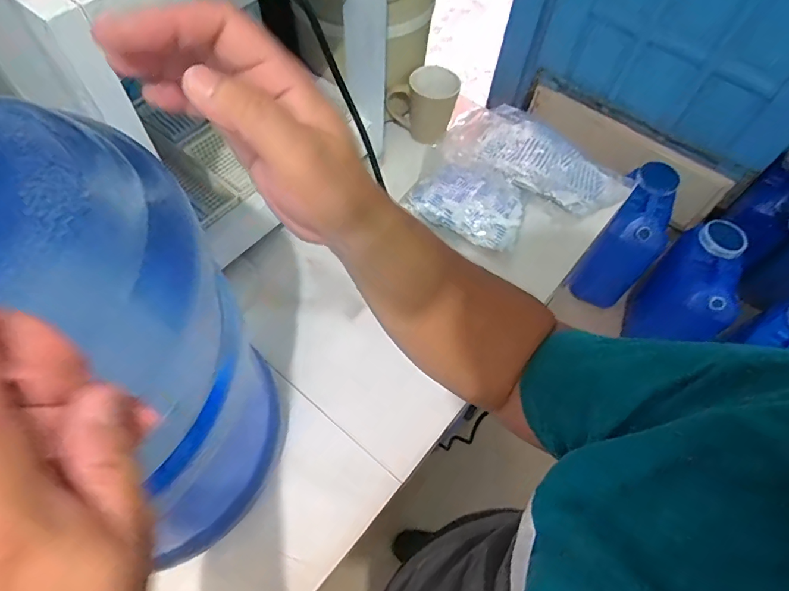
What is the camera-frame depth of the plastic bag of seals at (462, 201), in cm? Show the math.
Opposite edges: (412, 187), (517, 236)
Real size parallel to the image plane ≈ 17.5 cm
Size in the image = sqrt((517 - 412)^2 + (236 - 187)^2) = 116 px
Focal length ≈ 470 px
Depth = focal length * real size / size in the image = 470 * 17.5 / 116 = 70.9 cm
